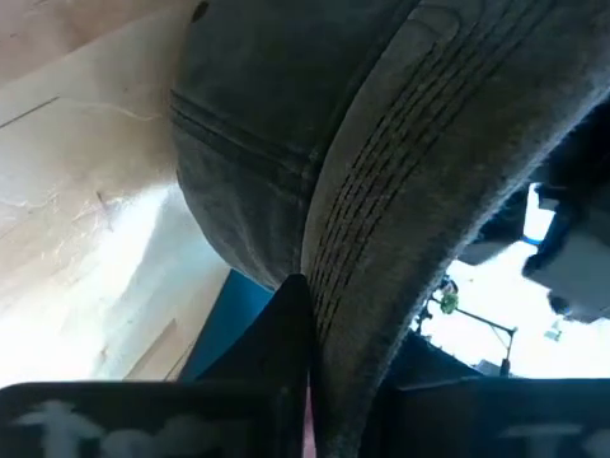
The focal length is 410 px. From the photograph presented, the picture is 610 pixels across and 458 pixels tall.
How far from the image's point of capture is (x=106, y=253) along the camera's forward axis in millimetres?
193

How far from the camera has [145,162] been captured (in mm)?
196

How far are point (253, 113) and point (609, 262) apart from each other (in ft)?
0.403

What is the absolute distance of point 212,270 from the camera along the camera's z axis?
0.295m

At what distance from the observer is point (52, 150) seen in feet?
0.490

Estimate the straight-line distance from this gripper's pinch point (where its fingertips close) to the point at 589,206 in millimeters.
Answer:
98

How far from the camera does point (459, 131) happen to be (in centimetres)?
7.0

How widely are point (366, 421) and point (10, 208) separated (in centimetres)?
14.3

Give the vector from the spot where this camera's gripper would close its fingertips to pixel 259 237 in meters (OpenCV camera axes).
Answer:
(-0.020, -0.016, 0.024)

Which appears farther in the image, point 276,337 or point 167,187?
point 167,187

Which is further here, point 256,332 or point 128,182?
point 128,182

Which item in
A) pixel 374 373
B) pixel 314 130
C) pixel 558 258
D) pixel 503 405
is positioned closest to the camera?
pixel 503 405

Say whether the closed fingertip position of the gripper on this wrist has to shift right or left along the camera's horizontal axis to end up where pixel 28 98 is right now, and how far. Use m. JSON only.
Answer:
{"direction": "left", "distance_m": 0.099}

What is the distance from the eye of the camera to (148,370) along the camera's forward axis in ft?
0.862

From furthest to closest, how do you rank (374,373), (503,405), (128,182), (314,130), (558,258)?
(128,182) → (558,258) → (314,130) → (374,373) → (503,405)

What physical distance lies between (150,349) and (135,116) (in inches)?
5.85

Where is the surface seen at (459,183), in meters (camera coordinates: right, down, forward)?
(0.025, -0.007, 0.068)

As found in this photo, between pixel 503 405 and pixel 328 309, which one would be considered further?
pixel 328 309

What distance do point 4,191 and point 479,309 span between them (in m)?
3.483

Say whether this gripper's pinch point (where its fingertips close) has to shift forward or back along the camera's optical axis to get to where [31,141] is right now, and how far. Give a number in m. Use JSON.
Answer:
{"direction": "forward", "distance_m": 0.031}

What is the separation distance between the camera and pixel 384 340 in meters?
0.070

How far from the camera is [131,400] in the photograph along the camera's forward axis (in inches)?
1.34

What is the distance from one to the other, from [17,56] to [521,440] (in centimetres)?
16.1

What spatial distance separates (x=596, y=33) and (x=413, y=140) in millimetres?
29

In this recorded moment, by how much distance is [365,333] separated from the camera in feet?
0.239

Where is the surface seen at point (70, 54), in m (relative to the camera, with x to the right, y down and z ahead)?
(-0.084, -0.063, 0.143)

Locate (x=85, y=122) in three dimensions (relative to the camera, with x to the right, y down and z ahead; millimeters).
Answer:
(-87, -42, 158)
